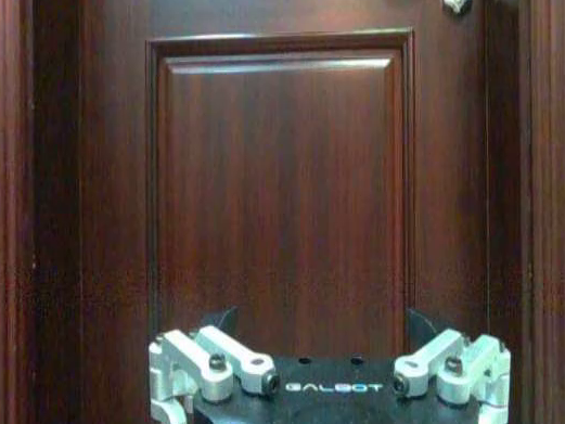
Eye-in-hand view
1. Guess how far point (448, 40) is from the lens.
approx. 0.557 m
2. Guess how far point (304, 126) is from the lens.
approx. 0.588 m
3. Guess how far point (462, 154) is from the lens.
approx. 0.557 m
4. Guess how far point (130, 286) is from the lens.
approx. 0.621 m
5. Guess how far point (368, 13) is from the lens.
approx. 0.573 m
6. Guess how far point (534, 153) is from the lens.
approx. 0.443 m
